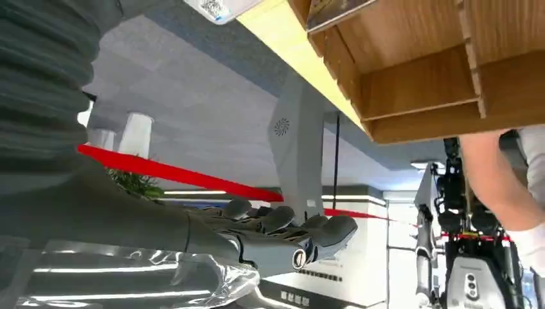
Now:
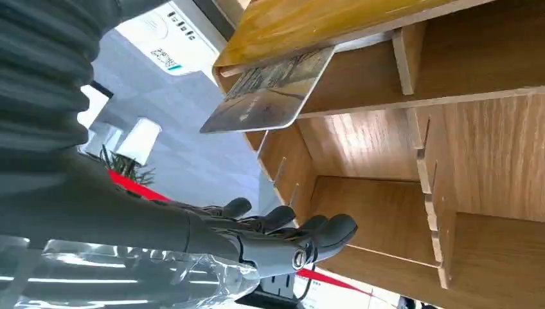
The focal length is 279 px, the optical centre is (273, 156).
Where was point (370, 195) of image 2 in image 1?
[411, 73]
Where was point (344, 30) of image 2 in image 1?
out of view
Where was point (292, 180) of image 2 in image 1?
[347, 79]
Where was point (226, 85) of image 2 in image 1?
[296, 4]
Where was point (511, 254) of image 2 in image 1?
[528, 78]
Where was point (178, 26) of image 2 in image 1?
out of view
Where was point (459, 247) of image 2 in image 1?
[488, 88]
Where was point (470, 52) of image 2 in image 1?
out of view
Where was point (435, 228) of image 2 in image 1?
[474, 66]
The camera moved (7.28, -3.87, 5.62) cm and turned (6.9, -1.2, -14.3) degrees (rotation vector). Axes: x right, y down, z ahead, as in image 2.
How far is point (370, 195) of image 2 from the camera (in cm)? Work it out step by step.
Same point in image 1: (411, 73)
Lens distortion: small
Without the rotation = (411, 73) rotated by (-6.9, 1.2, 14.3) degrees = (427, 144)
Parallax in x = 427 − 370 = 57 px
Pixels from centre = 427 − 273 = 154 px
Depth = (focal length × move right − pixels from centre × move ahead) / parallax = (279 × 7.28 − 154 × 5.62) / 57 = (2031.12 − 865.48) / 57 = 1165.64 / 57 = 20.4 cm
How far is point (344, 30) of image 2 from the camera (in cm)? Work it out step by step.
Same point in image 1: out of view, so can't triangulate
Depth ≈ 10.3 cm
